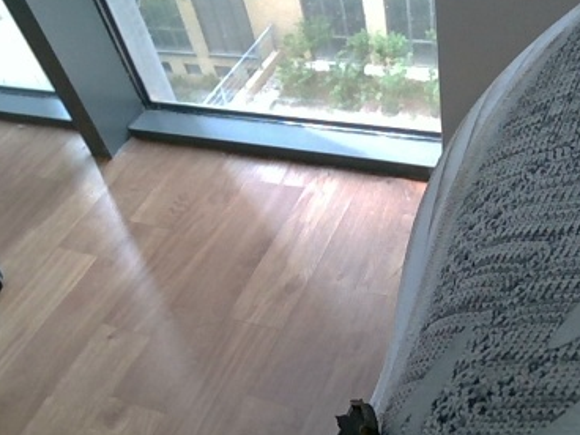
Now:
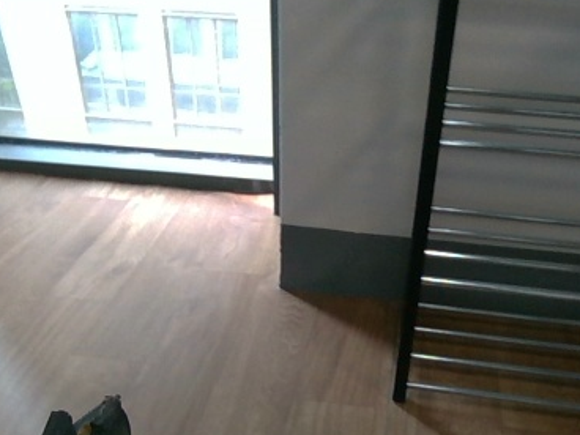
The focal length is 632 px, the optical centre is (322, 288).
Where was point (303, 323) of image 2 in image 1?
hidden
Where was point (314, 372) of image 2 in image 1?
hidden
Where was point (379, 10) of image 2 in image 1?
out of view
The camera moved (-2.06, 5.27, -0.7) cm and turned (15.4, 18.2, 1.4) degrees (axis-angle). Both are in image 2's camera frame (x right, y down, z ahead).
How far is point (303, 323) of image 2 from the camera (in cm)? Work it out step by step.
Match in image 1: hidden, so can't triangulate
Estimated depth ~ 92.0 cm
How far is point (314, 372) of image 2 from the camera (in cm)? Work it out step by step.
Match in image 1: hidden, so can't triangulate
Estimated depth ~ 83.2 cm
